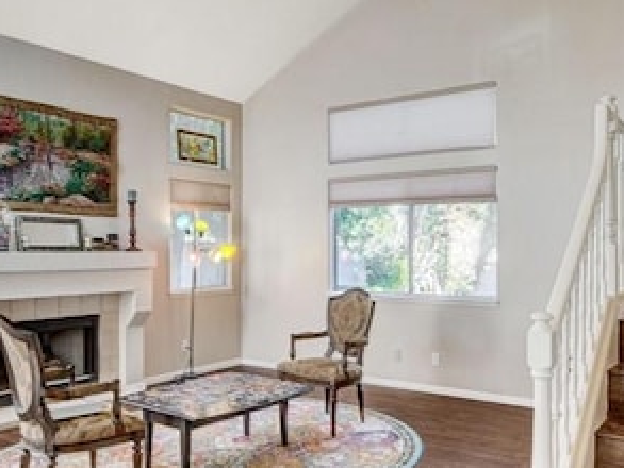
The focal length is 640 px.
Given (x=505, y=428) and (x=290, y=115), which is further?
(x=290, y=115)

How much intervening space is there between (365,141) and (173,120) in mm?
1988

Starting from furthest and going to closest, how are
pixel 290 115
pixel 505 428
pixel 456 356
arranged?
pixel 290 115
pixel 456 356
pixel 505 428

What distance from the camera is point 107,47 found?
584 centimetres

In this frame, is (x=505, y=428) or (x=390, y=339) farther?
(x=390, y=339)

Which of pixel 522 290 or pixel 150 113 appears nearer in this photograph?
pixel 522 290

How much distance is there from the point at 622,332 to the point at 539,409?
37.9 inches

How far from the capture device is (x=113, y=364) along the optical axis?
6.00 metres

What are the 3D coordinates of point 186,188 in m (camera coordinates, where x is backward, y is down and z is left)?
(-6.75, -0.47, 1.30)

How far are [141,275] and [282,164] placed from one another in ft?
6.45

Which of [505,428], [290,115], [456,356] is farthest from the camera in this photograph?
[290,115]

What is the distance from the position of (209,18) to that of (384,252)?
8.94ft

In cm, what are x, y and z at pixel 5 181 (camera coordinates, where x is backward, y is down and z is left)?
(-531, -42, 248)

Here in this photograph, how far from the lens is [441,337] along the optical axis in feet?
19.1

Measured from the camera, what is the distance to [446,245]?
5.89 m

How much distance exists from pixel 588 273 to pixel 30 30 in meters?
4.72

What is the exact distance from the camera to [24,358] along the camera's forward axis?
11.1 feet

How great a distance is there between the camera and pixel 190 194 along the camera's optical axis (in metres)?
6.79

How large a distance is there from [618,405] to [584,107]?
9.84 ft

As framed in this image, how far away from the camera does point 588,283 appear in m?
2.78

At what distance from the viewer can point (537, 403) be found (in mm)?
2301

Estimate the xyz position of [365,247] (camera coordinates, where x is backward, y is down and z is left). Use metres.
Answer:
(-6.42, 0.14, -0.54)

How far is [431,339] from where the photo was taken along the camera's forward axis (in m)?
5.88
